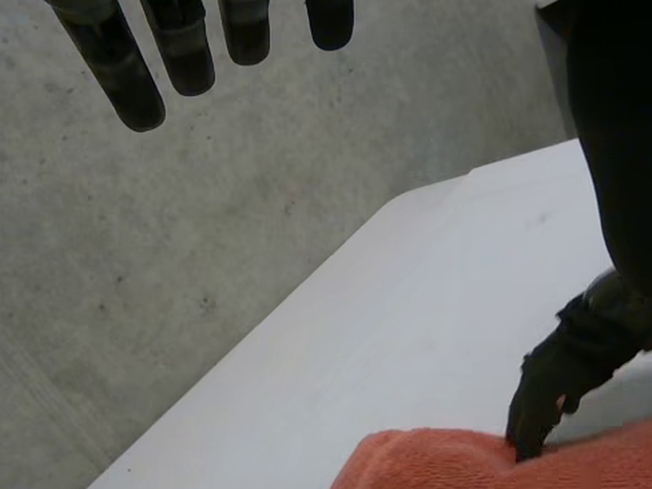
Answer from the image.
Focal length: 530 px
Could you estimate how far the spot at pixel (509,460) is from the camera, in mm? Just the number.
250

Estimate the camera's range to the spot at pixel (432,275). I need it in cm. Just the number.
59

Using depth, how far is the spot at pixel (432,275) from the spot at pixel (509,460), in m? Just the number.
0.35

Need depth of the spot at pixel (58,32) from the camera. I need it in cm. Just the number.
65

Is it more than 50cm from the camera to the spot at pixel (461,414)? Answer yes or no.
No

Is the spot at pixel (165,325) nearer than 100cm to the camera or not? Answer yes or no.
Yes

